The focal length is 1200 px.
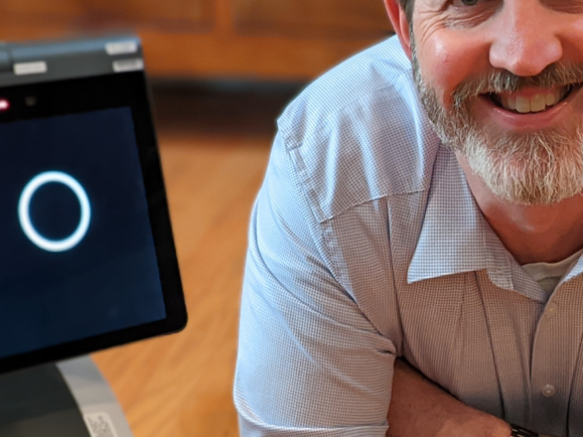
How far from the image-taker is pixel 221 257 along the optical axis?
1906 millimetres

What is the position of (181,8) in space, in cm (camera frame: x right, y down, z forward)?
(-22, -43, 246)

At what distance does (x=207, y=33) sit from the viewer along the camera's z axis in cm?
248

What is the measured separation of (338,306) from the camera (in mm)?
1029

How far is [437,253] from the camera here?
39.8 inches

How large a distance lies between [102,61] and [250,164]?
5.11 ft

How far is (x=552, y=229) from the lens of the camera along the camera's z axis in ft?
3.38

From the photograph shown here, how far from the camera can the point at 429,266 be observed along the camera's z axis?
1.01 m

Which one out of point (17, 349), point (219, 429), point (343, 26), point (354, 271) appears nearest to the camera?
point (17, 349)

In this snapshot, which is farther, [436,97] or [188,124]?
[188,124]

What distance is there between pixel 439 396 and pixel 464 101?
274mm

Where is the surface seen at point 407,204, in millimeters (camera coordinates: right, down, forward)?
(99, -12, 1025)

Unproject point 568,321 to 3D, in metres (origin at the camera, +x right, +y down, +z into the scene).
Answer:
(0.24, 0.09, 1.02)

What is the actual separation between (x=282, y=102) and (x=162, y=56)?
1.94 feet

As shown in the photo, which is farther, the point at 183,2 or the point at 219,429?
the point at 183,2

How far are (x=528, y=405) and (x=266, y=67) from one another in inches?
58.8

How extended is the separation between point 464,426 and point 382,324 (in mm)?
115

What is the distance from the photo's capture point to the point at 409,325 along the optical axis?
3.46 ft

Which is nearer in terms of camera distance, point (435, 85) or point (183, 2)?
point (435, 85)

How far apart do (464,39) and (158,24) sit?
5.24 ft

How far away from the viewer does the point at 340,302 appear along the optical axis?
1032 millimetres

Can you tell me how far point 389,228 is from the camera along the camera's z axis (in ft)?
3.36

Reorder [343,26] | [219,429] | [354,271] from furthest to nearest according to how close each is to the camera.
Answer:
[343,26], [219,429], [354,271]
